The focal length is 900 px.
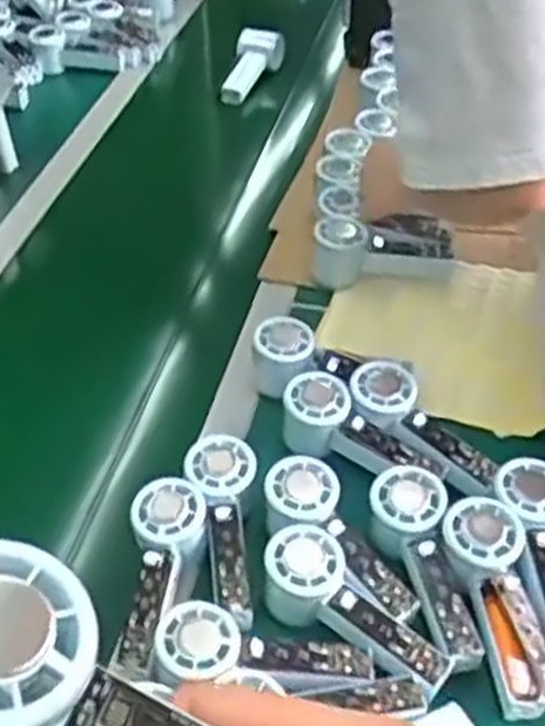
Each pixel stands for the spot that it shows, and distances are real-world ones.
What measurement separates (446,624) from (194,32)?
1.130 metres

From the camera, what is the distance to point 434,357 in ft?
2.969

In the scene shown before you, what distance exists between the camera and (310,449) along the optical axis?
787 mm

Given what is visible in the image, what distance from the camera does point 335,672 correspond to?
629 millimetres

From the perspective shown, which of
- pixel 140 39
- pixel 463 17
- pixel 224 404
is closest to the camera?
pixel 463 17

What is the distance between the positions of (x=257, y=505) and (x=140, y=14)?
966mm

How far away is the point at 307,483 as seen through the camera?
0.715 m

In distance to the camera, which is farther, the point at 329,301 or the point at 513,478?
the point at 329,301

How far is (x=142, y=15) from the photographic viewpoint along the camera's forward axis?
140.4 cm

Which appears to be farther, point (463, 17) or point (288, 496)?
point (288, 496)

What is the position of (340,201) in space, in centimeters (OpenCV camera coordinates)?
(7.3, -17.5, 98.2)

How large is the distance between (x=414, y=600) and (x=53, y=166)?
93.0cm

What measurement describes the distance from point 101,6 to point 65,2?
0.071 meters

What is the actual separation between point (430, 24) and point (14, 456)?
1148 mm

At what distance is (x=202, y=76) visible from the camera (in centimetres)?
151.2

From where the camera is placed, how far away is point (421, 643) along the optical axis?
64.6 centimetres

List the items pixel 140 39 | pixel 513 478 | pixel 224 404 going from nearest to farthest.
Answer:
pixel 513 478 < pixel 224 404 < pixel 140 39

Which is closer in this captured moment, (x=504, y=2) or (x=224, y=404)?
(x=504, y=2)

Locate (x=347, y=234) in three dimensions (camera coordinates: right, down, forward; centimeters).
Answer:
(7.6, -13.3, 93.4)

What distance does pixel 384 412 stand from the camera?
2.545 ft

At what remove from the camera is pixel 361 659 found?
63.9cm

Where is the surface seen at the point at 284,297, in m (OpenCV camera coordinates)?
(0.013, -0.069, 0.953)

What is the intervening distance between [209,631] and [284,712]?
0.351 metres
